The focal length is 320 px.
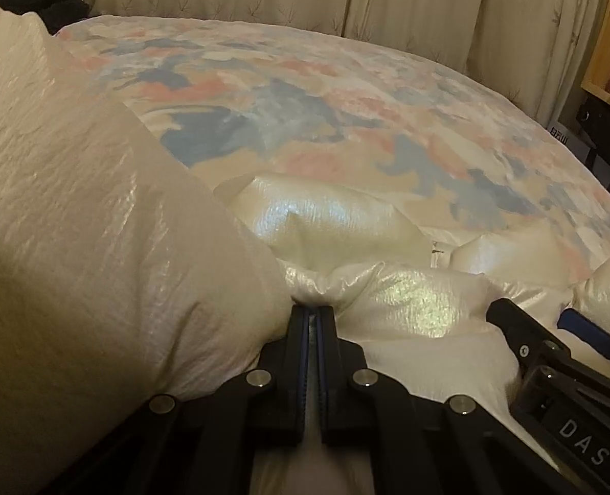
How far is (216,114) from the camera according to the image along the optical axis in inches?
10.48

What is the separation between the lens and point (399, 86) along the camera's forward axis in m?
0.473

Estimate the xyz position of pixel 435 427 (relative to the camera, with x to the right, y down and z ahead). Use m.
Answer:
(0.032, 0.045, 0.065)

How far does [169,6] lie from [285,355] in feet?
4.638

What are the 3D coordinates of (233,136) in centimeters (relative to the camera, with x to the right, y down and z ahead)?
(-6.0, -9.2, 24.6)

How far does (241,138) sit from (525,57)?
52.23 inches

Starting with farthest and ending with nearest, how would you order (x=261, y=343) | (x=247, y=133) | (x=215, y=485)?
(x=247, y=133) → (x=261, y=343) → (x=215, y=485)

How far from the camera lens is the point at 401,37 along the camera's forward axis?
1.003 m

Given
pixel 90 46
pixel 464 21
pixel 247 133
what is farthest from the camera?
pixel 464 21

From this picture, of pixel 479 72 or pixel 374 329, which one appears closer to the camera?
pixel 374 329

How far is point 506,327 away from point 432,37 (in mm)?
1298

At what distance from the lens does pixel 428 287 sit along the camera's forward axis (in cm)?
13.6

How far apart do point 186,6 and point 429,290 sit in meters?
1.369

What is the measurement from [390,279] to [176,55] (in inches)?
18.34

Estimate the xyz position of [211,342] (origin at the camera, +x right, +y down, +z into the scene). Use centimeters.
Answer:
(-2.8, 2.9, 8.9)

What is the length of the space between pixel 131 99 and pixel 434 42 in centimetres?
122.2

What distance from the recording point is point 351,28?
3.272 ft

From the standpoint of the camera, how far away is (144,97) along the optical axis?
271 millimetres

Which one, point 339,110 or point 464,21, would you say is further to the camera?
point 464,21

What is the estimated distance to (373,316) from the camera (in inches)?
5.11

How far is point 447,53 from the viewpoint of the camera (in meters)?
1.026

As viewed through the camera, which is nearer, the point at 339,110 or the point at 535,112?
the point at 339,110

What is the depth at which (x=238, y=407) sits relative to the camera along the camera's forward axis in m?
0.067
